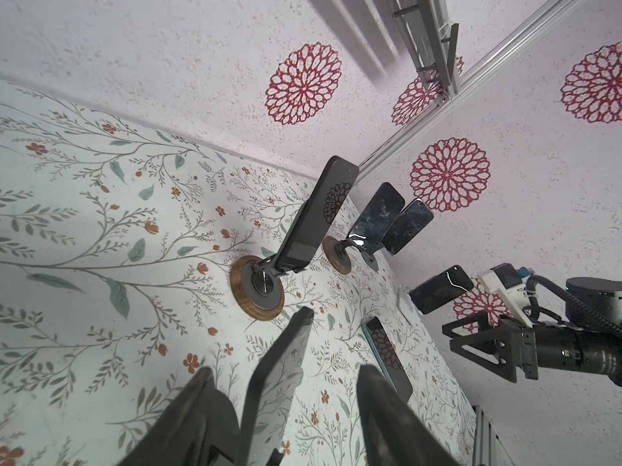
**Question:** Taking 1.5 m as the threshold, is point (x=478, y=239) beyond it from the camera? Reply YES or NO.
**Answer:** NO

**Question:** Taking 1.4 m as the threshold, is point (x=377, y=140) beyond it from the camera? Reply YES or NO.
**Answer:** NO

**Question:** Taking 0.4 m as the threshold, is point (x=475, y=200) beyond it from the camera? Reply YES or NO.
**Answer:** YES

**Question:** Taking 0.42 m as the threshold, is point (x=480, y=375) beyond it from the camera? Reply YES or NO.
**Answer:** YES

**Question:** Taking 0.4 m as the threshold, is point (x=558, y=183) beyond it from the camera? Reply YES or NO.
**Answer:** YES

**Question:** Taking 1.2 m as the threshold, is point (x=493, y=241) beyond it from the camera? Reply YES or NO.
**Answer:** NO

